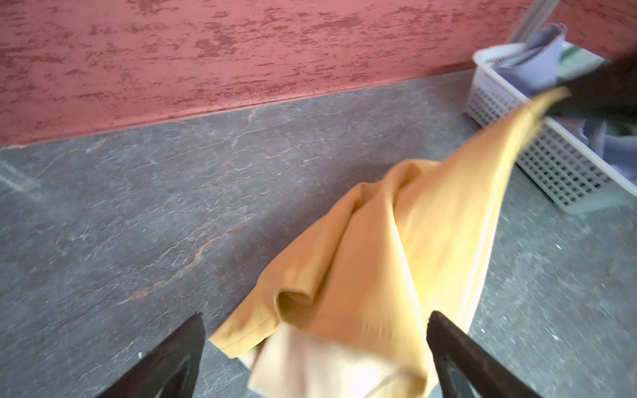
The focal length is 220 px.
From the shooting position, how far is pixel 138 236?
320mm

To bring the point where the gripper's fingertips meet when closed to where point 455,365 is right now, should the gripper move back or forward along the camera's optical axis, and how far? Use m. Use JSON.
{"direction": "back", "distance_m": 0.017}

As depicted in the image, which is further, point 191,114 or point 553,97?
point 191,114

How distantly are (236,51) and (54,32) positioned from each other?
242 millimetres

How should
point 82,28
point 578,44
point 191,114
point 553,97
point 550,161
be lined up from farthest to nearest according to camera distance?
1. point 578,44
2. point 191,114
3. point 550,161
4. point 82,28
5. point 553,97

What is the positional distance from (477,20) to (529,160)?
35.3 centimetres

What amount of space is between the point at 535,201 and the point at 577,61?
1.048 feet

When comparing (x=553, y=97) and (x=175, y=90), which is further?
(x=175, y=90)

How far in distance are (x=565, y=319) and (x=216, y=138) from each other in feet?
1.965

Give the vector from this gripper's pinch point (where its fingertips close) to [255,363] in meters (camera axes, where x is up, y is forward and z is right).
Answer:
(-0.111, 0.139, -0.062)

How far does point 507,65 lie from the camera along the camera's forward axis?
439mm

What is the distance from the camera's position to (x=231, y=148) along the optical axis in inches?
16.31

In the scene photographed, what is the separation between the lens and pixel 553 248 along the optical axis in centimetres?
35.4

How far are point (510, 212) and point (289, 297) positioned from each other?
15.67 inches

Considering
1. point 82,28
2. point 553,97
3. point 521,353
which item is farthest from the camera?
point 82,28

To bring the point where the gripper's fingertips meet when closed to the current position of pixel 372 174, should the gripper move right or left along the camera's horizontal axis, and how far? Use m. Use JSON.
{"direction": "right", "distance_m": 0.103}

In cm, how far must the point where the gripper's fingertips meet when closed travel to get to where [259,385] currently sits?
19.4

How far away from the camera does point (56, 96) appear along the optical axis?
0.374 meters

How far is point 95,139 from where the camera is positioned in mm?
404

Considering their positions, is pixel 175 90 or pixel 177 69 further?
pixel 175 90

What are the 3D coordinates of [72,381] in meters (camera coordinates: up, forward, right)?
(-0.182, 0.236, -0.257)

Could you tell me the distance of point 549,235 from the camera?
0.365m

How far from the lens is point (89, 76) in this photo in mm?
367

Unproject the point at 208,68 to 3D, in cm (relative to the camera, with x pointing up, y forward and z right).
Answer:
(22.4, 41.7, -19.9)

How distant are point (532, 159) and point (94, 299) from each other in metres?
0.696

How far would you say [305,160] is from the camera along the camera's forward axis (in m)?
0.412

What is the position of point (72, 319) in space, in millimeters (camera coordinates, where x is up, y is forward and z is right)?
(-135, 264, -287)
